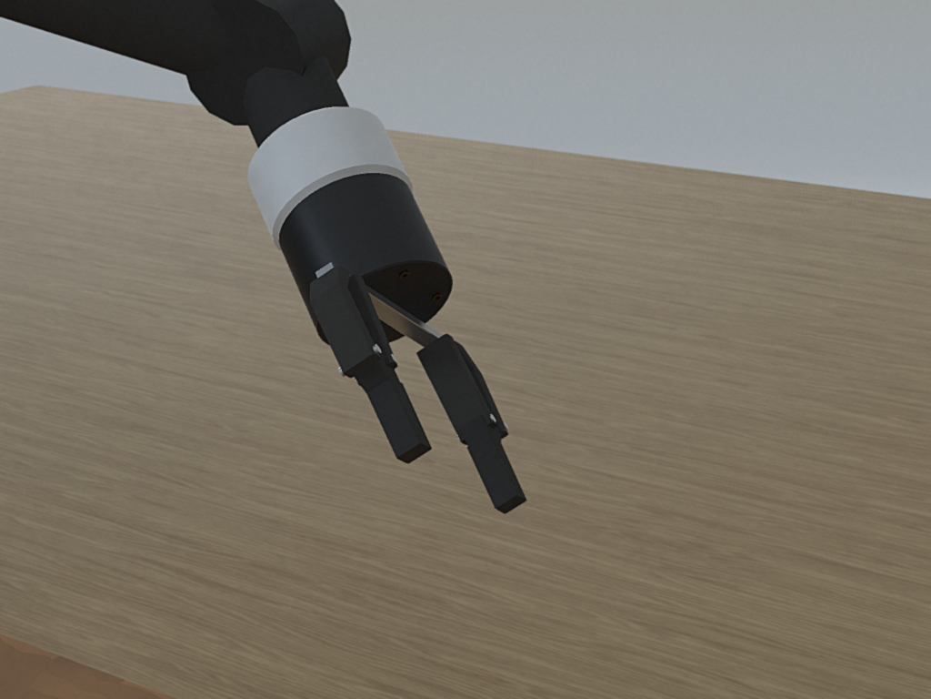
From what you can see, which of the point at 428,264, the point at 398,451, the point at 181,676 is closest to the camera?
the point at 398,451

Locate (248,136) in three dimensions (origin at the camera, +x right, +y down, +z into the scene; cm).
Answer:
(-70.3, -69.1, 645.5)

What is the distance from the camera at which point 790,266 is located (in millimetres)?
4801

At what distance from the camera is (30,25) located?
979 millimetres

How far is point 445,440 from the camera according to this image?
147.80 inches

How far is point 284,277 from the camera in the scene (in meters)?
4.86

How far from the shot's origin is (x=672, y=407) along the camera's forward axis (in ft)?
12.76

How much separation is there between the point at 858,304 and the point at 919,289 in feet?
0.61

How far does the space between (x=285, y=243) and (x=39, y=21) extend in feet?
0.54

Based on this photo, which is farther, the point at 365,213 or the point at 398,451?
the point at 365,213

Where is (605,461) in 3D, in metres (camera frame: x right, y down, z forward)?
(0.254, 0.204, 3.625)

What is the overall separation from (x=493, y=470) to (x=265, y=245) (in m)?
4.24

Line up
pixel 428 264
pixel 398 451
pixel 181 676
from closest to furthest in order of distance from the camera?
pixel 398 451, pixel 428 264, pixel 181 676

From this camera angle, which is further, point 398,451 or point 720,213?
point 720,213

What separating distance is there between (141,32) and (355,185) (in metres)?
0.14

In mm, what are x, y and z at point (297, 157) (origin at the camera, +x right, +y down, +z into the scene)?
(-80, -92, 955)

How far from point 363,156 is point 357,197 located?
0.080ft

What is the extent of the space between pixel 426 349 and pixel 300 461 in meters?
2.71

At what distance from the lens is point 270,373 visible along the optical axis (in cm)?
416.5

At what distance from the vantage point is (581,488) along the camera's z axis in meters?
3.51

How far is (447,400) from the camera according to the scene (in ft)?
3.20

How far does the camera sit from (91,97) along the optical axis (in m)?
7.18

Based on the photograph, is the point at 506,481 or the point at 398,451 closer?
the point at 398,451
